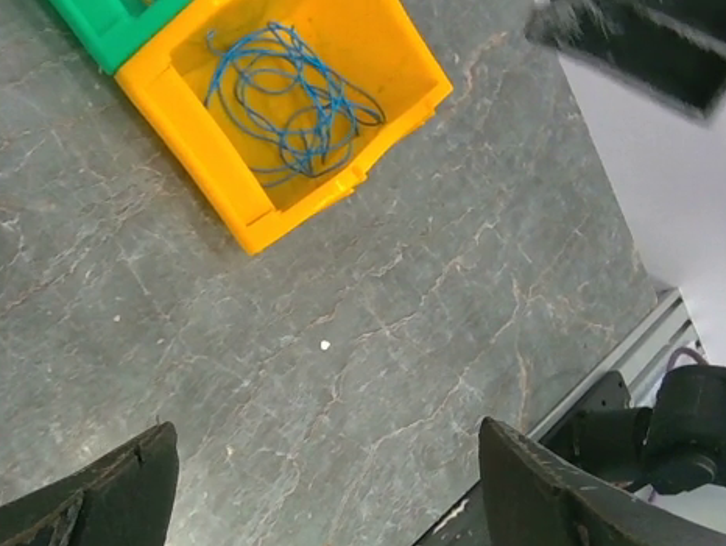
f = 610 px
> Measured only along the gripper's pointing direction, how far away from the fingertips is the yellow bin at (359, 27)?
0.350 m
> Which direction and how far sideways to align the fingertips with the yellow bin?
Right by 0.020 m
